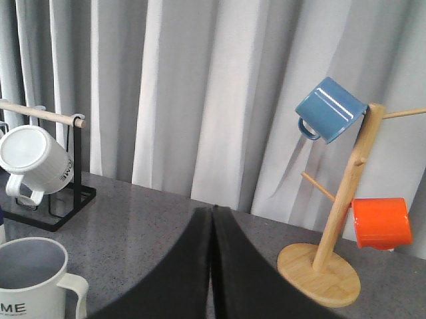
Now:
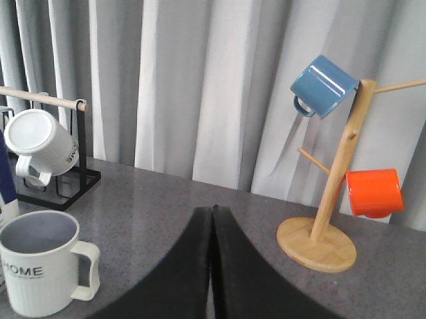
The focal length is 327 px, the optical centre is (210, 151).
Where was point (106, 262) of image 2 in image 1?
[96, 291]
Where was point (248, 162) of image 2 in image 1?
[249, 182]
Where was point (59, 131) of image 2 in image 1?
[54, 149]
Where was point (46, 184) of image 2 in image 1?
[37, 203]
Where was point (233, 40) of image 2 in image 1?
[237, 59]
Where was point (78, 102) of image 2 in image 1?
[76, 118]
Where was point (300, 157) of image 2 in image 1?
[303, 181]
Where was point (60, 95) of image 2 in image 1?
[58, 107]
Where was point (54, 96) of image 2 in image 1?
[52, 109]
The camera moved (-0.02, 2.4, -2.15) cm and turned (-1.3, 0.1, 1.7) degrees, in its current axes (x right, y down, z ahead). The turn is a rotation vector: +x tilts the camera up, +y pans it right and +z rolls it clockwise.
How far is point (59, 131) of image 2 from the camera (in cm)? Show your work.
Match in image 1: (54, 149)
Lens distortion: small
Without the rotation = (54, 149) rotated by (1.3, -0.1, -1.7) degrees = (53, 146)
Disparity in y = 146 - 131 = 15 px
Pixels from centre = 146 - 151 = -5 px
Depth = (focal length · move down - pixels from centre · move ahead) / disparity = (327 · 2.4 - (-5) · (-2.15)) / 15 = (784.8 - 10.75) / 15 = 774.05 / 15 = 51.6 cm
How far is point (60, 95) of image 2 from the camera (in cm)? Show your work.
Match in image 1: (58, 107)
Lens distortion: small
Without the rotation = (58, 107) rotated by (1.3, -0.1, -1.7) degrees = (55, 104)
Disparity in y = 104 - 95 = 9 px, too small to triangulate
Depth by eye ≈ 71.5 cm
